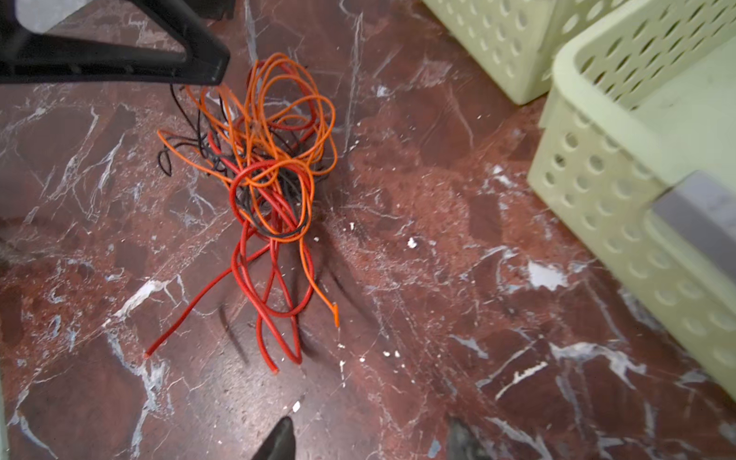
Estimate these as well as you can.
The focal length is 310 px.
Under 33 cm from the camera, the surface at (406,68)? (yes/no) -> yes
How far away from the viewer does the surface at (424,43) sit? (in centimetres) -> 26.9
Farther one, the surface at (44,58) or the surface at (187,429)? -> surface at (187,429)
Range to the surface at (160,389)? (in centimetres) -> 19.5
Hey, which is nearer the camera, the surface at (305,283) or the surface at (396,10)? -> surface at (305,283)
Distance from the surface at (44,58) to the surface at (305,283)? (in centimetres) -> 14.6
